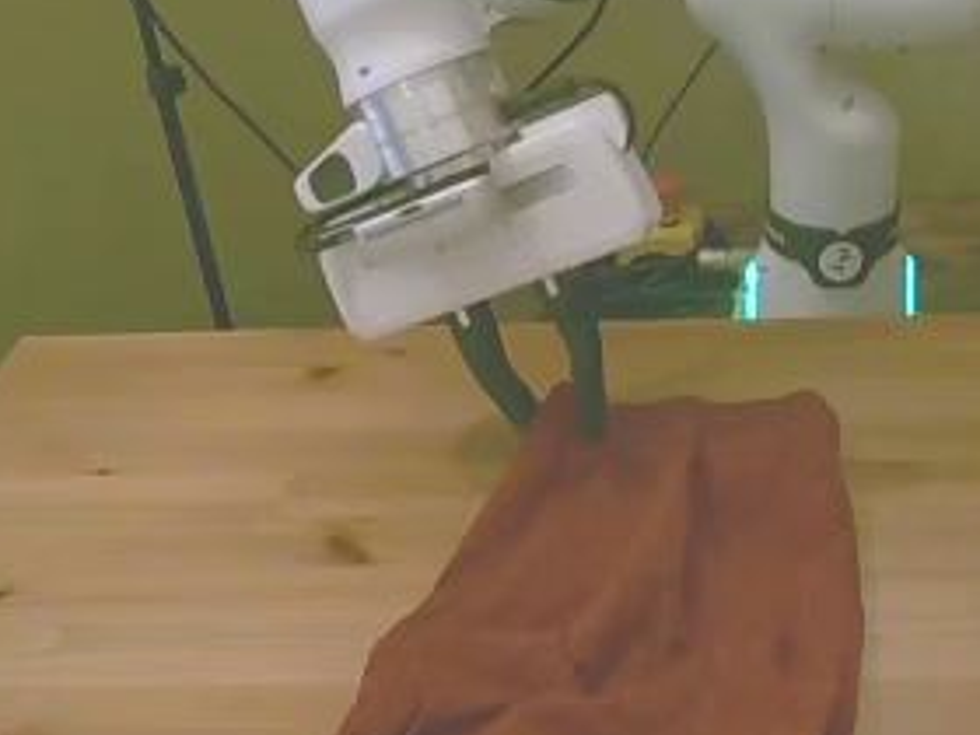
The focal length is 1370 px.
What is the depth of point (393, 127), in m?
0.726
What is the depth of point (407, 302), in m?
0.791
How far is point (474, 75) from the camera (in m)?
0.731
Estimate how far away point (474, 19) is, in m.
0.750
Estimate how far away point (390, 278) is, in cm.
78.9
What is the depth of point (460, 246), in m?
0.769
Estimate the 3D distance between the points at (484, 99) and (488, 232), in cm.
7.3
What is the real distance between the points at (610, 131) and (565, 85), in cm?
3.4
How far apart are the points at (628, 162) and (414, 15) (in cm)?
13.5
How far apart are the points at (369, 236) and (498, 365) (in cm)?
10.5
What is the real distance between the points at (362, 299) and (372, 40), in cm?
15.4
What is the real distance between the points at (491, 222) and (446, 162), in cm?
4.1
